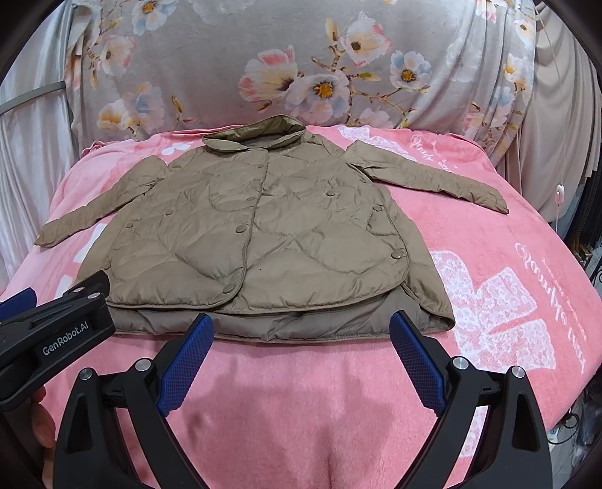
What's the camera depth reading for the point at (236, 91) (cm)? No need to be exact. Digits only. 56
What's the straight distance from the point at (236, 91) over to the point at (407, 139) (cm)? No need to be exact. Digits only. 60
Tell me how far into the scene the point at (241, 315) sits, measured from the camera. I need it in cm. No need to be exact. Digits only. 20
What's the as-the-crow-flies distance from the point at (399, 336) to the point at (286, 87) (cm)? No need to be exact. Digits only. 72
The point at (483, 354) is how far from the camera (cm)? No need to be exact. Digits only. 18
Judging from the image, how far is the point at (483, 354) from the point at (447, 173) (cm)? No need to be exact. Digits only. 48
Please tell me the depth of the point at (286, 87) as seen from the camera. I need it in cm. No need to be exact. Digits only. 57
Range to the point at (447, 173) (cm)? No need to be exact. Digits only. 49
